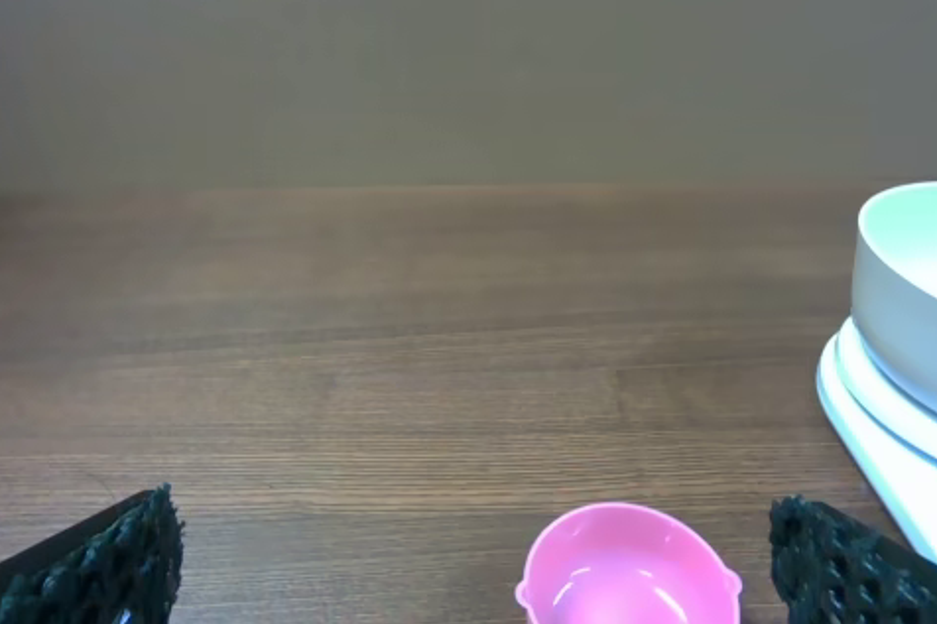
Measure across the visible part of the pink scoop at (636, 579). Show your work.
Physical size ~ 7.6 cm
Edge pixels: (524, 579), (739, 579)
Size in the image = 739 - 524 = 215 px
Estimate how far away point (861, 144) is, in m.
0.597
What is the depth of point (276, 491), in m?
0.304
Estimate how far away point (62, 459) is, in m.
0.321
